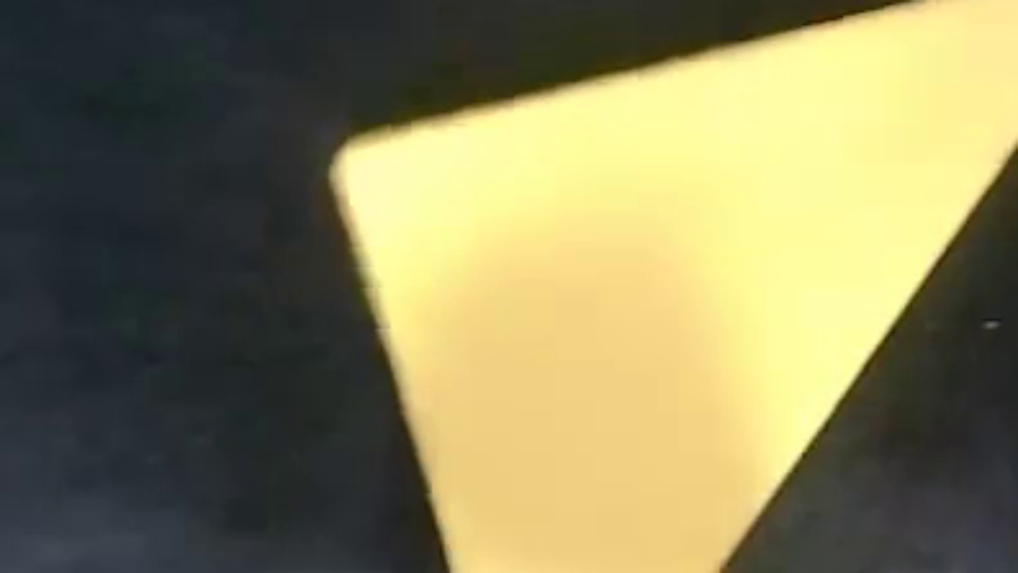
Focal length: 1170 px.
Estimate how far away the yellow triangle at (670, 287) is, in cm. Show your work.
Physical size ≈ 4.8 cm
Endpoints: (430, 121), (837, 404)
Size in pixels = √((837 − 430)² + (404 − 121)²) = 496 px
Distance from the camera = focal length × physical size ÷ size in pixels = 1170 × 4.8 ÷ 496 = 11.3 cm
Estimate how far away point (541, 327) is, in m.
0.11
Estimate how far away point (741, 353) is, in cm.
11.3
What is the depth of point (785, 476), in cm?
12.2
